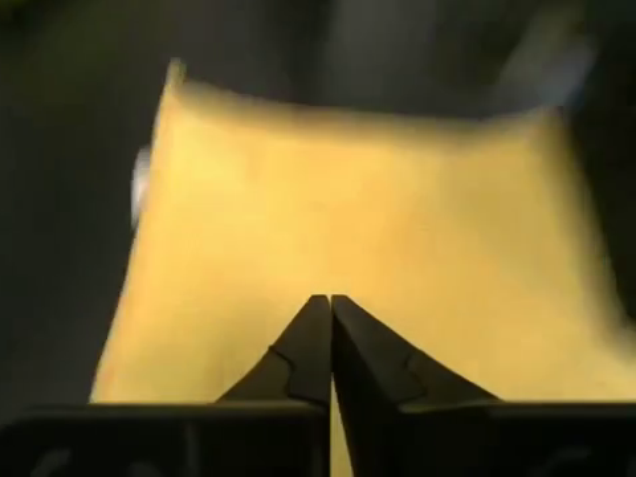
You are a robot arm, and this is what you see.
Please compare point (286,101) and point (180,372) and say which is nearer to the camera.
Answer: point (180,372)
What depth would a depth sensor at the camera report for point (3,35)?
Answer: 20.4 cm
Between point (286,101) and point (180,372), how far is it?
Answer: 13.4 cm
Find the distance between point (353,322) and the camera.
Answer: 8.8 cm
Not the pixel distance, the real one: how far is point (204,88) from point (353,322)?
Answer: 15.9 cm
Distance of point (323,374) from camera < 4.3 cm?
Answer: no
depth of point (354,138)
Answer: 20.2 cm
